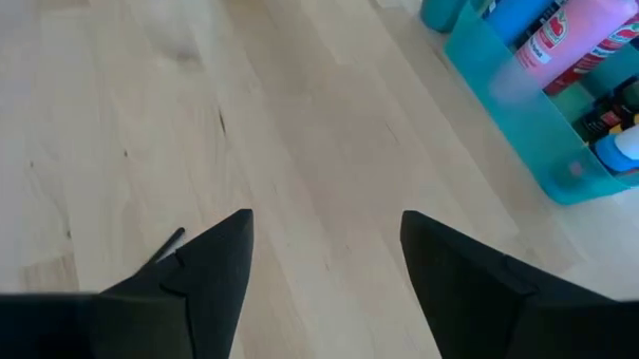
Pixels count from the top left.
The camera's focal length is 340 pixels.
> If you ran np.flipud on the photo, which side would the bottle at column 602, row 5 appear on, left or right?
Right.
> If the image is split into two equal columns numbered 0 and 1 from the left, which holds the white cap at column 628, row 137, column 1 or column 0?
Column 1.
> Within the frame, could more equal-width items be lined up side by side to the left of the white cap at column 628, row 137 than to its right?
Yes.
